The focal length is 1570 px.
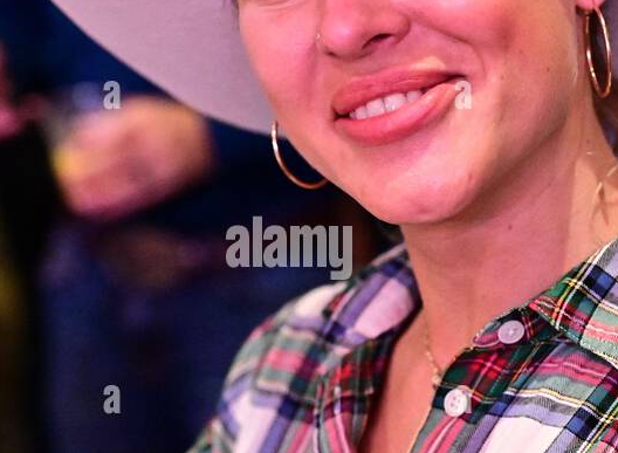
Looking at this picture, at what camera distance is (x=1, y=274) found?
4468 mm

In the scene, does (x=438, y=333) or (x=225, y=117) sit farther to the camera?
(x=225, y=117)

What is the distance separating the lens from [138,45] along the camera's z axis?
4.72 feet

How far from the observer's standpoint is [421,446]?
1114 millimetres

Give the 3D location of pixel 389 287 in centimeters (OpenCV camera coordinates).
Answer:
(7, 5, 133)

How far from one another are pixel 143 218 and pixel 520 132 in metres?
1.40

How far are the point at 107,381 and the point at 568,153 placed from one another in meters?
1.46

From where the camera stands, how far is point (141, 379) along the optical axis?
8.14ft

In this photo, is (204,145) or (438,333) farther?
(204,145)

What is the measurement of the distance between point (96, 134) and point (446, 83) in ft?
4.50

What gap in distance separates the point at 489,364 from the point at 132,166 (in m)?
1.31

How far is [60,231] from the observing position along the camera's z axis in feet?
8.73

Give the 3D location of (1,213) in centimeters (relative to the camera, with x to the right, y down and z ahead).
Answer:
(-65, -3, 333)

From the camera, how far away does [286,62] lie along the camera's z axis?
1145mm

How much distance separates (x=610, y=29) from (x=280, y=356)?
39cm

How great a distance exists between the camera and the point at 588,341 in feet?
3.54

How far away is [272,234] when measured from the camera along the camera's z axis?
2359 mm

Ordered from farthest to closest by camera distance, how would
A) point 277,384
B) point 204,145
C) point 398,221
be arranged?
point 204,145 → point 277,384 → point 398,221

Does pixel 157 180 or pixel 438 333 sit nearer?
pixel 438 333

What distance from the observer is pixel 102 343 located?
2521 mm

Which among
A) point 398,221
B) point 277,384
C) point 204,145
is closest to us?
point 398,221

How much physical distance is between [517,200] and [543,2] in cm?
14

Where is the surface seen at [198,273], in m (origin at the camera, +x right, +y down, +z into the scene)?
(-0.17, 0.07, 2.41)
